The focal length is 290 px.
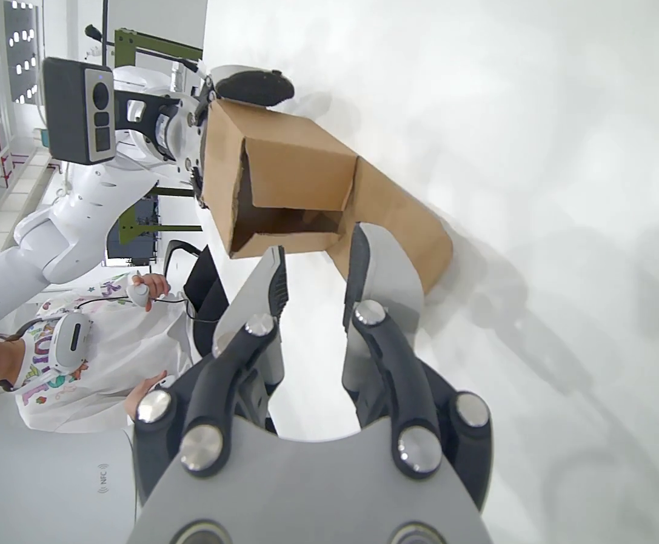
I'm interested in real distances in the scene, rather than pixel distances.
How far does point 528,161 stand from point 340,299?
15.2 centimetres

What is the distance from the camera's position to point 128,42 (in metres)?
0.671

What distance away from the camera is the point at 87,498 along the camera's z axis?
35.9 centimetres

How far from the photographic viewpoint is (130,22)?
101.5 cm

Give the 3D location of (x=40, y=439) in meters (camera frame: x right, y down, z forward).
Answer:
(-0.396, 0.234, 0.378)

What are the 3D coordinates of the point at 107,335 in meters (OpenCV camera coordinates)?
(-0.617, 0.175, 0.793)

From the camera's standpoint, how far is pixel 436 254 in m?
0.139

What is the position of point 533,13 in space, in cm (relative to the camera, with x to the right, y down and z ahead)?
(7.7, -9.6, 9.1)

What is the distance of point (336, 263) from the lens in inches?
8.59

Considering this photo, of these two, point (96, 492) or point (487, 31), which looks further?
point (96, 492)

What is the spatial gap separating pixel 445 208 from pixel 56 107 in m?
0.239

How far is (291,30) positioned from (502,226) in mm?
263

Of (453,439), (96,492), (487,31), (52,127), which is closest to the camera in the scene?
(453,439)

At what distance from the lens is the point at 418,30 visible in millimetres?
134

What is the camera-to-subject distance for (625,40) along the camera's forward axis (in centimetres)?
7.1

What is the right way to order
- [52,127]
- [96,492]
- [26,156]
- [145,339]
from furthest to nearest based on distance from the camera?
[26,156] → [145,339] → [96,492] → [52,127]

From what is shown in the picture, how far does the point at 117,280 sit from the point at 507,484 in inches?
42.69

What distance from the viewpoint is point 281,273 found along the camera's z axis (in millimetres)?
112

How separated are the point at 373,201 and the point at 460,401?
0.128 m

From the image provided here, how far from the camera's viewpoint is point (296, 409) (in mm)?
323

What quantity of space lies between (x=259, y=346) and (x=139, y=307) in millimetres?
946

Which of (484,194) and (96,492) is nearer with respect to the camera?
(484,194)

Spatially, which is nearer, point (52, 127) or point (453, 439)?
point (453, 439)
